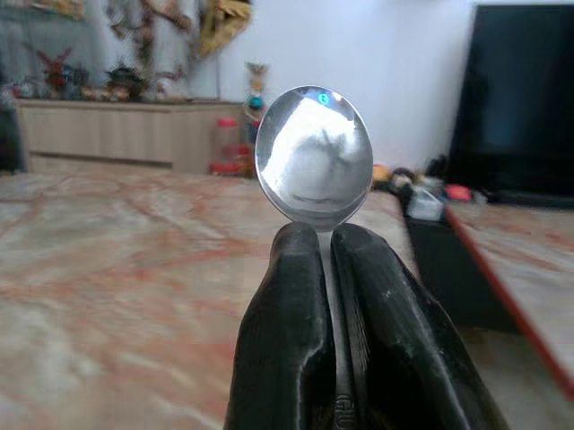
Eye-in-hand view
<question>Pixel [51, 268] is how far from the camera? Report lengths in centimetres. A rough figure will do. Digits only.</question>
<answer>42</answer>
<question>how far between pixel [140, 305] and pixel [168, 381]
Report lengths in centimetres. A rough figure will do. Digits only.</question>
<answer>11</answer>
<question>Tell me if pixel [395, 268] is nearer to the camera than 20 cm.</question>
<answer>Yes</answer>
